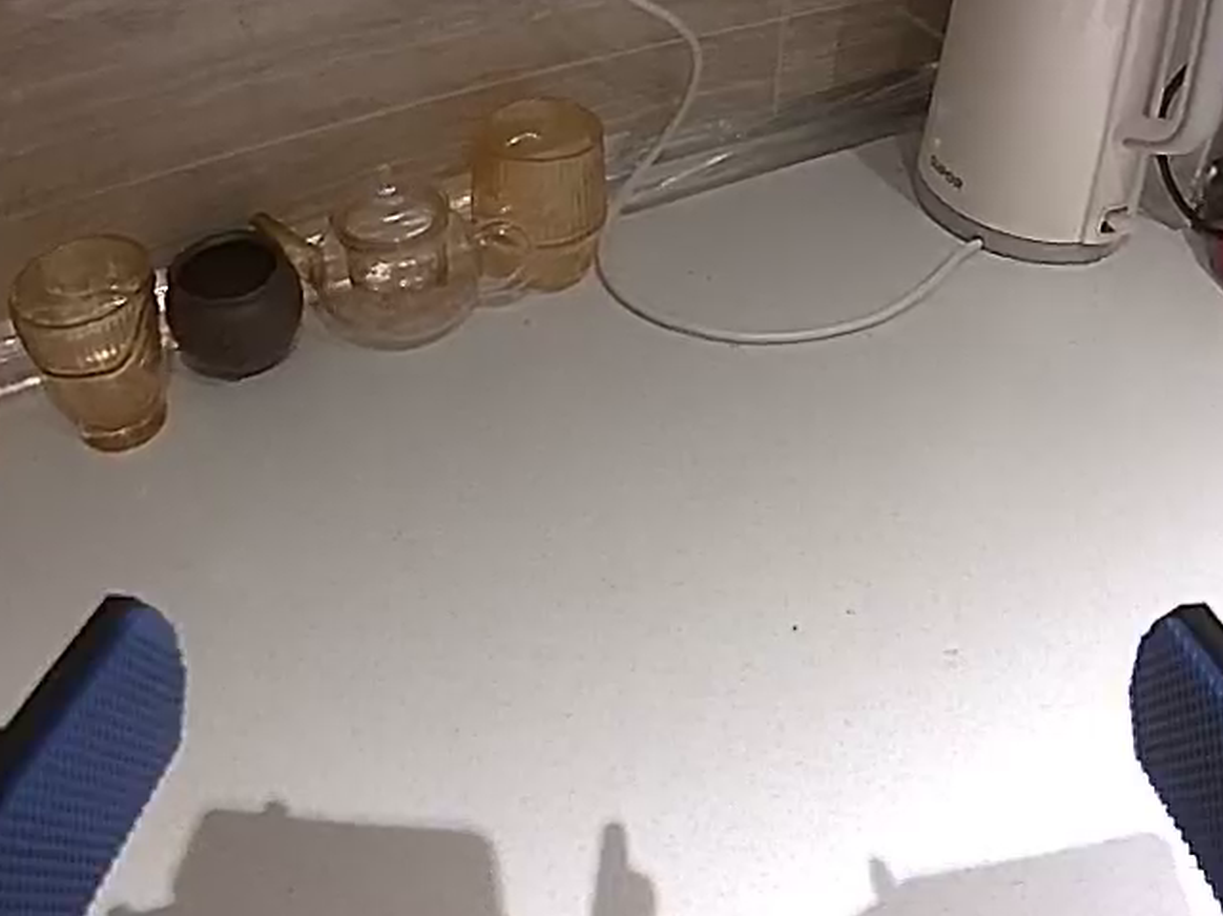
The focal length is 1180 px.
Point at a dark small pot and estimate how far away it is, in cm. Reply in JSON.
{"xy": [235, 304], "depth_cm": 55.7}
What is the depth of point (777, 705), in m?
0.444
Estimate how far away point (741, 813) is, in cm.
40.4
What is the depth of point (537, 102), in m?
0.646
